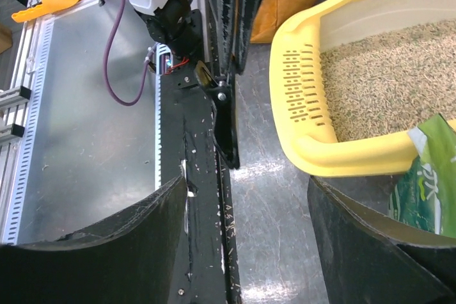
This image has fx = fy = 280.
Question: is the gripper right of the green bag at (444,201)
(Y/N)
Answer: N

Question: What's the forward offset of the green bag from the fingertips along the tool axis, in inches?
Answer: 1.1 in

